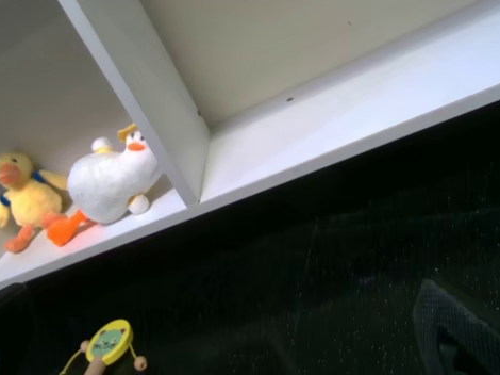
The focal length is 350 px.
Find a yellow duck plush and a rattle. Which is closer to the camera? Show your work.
Yellow duck plush: at (29, 198), depth ≈ 47.3 cm
Rattle: at (110, 343), depth ≈ 35.2 cm
Compare the depths: 35.2 < 47.3
Answer: rattle
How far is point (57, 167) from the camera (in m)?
0.51
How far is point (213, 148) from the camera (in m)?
0.42
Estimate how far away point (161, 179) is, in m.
0.40
